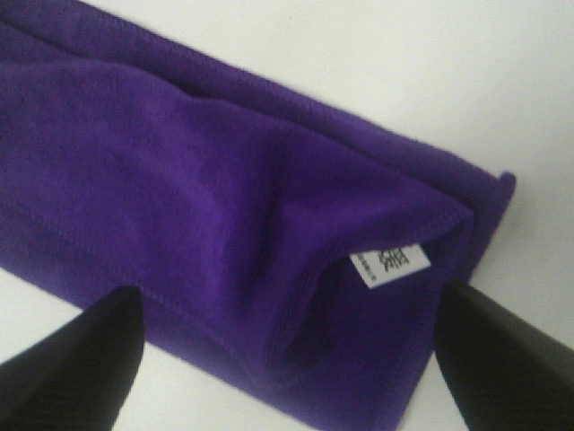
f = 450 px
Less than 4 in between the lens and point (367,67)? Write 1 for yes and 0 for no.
0
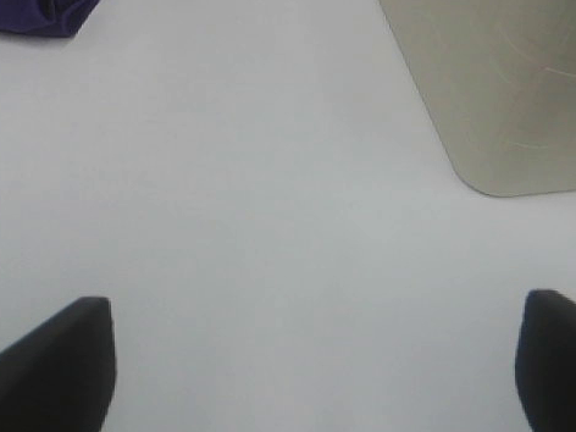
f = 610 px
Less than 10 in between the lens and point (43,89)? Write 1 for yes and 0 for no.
0
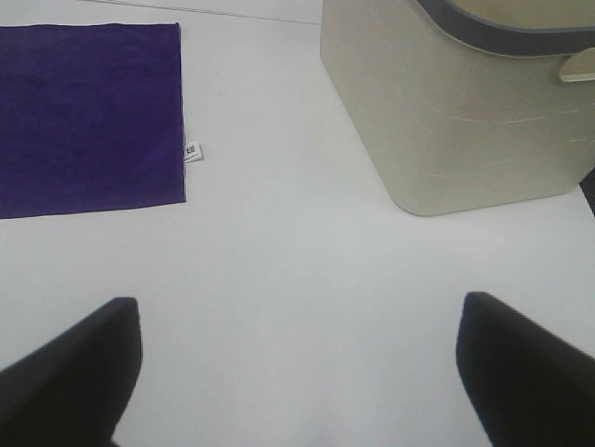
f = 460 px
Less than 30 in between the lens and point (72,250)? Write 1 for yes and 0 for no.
1
